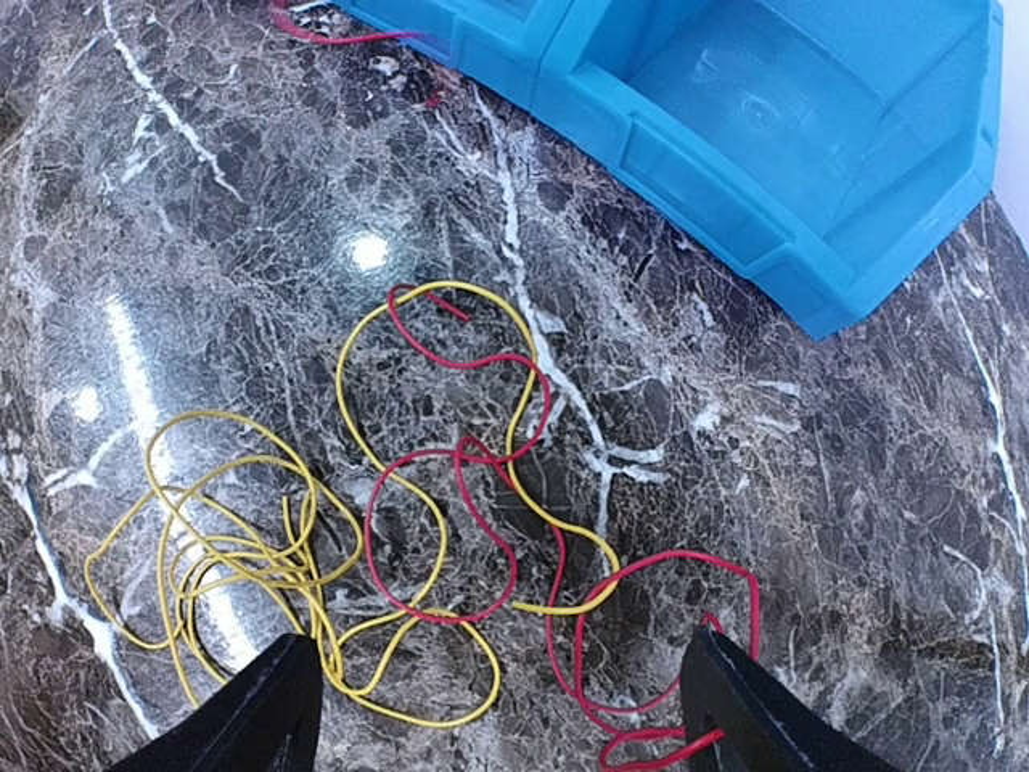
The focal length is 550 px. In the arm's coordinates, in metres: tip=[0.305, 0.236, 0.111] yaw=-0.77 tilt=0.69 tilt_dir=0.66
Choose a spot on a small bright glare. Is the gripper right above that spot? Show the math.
Small bright glare: at (370, 250)
Spot straight below the gripper: (470, 595)
Error right in the image ~ -0.041 m
Error up in the image ~ 0.133 m
Image right, in the arm's axes = (cos(yaw), sin(yaw)) = (cos(-0.77), sin(-0.77)) = (0.718, -0.696)
Image up, in the arm's axes = (-sin(yaw), cos(yaw)) = (0.696, 0.718)
Move = error right * image right + error up * image up = -0.041 * (0.718, -0.696) + 0.133 * (0.696, 0.718) = (0.063, 0.124) m
Target = tip + move = (0.305, 0.236) + (0.063, 0.124) = (0.368, 0.360) m
Length of the move = sqrt(0.063**2 + 0.124**2) = 0.139 m
Lined up (within 0.02 m)? 0.139 >= 0.02, so no
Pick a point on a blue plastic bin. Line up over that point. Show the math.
Blue plastic bin: at (812, 135)
Spot straight below the gripper: (470, 595)
Error right in the image ~ 0.186 m
Error up in the image ~ 0.223 m
Image right, in the arm's axes = (cos(yaw), sin(yaw)) = (cos(-0.77), sin(-0.77)) = (0.718, -0.696)
Image up, in the arm's axes = (-sin(yaw), cos(yaw)) = (0.696, 0.718)
Move = error right * image right + error up * image up = 0.186 * (0.718, -0.696) + 0.223 * (0.696, 0.718) = (0.289, 0.031) m
Target = tip + move = (0.305, 0.236) + (0.289, 0.031) = (0.594, 0.267) m
Length of the move = sqrt(0.289**2 + 0.031**2) = 0.291 m
Lined up to begin with (within 0.02 m)? 0.291 >= 0.02, so no
